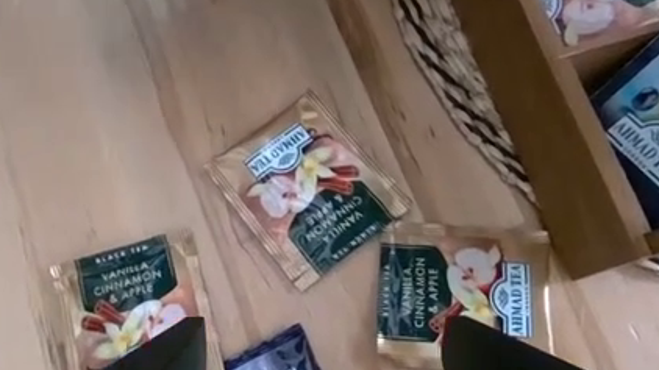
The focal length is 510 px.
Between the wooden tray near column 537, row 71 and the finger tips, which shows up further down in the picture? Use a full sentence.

The finger tips are further down in the picture.

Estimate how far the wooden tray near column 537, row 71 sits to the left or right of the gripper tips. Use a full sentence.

The horizontal offset in the image from the tool tip to the wooden tray near column 537, row 71 is 3.5 inches to the right.

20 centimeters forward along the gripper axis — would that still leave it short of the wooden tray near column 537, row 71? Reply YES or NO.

NO.

